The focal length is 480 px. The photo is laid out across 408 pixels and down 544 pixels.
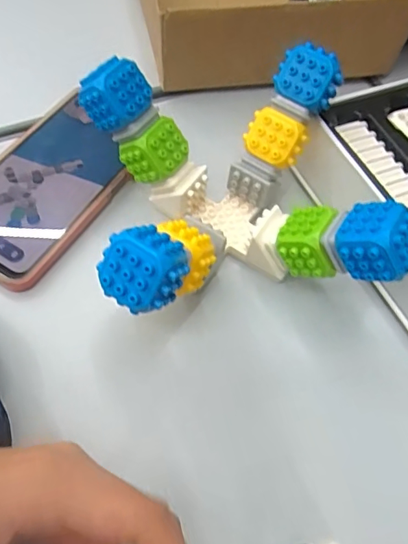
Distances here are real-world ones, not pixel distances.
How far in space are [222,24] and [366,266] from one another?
8.43 inches

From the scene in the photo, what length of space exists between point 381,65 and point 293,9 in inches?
4.11

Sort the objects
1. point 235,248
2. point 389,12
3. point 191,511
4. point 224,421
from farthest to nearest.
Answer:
point 389,12 → point 235,248 → point 224,421 → point 191,511

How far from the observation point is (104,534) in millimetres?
166

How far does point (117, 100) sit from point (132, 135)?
2.3 centimetres

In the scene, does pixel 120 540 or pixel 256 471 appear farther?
pixel 256 471

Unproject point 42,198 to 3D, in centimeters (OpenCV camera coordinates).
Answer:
(-10.9, -5.0, 31.9)

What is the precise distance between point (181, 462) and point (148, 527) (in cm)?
9.1

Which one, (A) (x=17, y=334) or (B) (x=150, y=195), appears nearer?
(A) (x=17, y=334)

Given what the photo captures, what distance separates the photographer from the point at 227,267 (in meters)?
0.321

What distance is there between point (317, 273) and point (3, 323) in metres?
0.190

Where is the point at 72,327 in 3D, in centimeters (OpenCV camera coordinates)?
(-8.1, 3.4, 29.1)

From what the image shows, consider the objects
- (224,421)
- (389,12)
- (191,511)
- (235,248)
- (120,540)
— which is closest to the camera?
(120,540)

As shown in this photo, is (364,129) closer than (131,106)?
No

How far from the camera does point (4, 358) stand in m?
0.279

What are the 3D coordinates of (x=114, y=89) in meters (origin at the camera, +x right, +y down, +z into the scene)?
(-0.050, -0.103, 0.268)

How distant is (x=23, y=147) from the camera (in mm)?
340

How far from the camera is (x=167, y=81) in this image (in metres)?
0.386

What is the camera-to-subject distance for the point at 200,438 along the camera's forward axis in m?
0.266

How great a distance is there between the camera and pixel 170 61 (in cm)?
36.9

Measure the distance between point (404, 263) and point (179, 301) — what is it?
133mm

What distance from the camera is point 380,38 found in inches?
15.18

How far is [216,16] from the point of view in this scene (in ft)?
1.113
